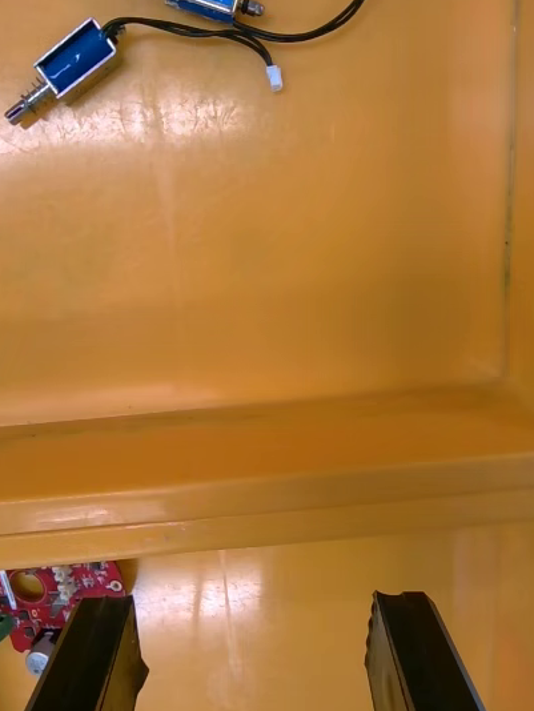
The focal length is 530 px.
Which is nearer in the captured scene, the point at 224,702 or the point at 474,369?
the point at 474,369

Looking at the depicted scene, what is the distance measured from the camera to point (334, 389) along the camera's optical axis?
0.253 metres

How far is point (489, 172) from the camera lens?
0.757 feet

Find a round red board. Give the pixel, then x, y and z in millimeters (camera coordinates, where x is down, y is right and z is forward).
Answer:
(33, 598), at (130, -124, 273)

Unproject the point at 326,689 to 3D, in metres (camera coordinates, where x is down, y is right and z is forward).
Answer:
(0.195, 0.035, 0.301)

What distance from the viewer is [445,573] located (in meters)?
0.284

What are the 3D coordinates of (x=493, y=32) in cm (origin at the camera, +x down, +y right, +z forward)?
(-13.3, 9.3, 21.7)

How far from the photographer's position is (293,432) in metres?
0.228

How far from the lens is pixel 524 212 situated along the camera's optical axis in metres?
0.227

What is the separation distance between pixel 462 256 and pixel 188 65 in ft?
0.473

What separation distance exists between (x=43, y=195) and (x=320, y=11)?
0.453 feet

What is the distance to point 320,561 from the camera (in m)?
0.279

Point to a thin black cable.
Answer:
[313, 35]

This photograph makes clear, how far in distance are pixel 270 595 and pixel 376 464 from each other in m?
0.131

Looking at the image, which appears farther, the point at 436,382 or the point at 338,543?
the point at 338,543

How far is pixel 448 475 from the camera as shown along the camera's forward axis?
0.196 metres

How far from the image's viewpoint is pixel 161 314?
0.791ft

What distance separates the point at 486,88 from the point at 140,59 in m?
0.145
